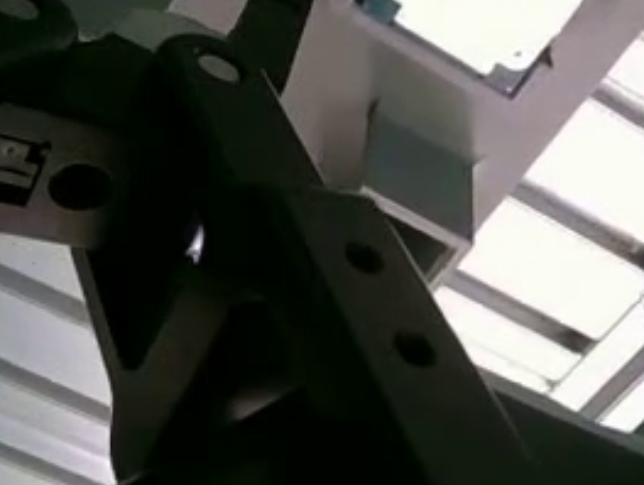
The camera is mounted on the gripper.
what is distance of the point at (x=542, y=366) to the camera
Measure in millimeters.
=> 328 mm
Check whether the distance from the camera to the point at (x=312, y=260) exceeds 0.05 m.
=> yes
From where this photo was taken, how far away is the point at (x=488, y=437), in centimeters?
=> 7.3 cm
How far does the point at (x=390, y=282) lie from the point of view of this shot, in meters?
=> 0.084 m
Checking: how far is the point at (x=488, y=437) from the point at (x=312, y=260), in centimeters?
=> 2.2 cm
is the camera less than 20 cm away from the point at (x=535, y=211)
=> no
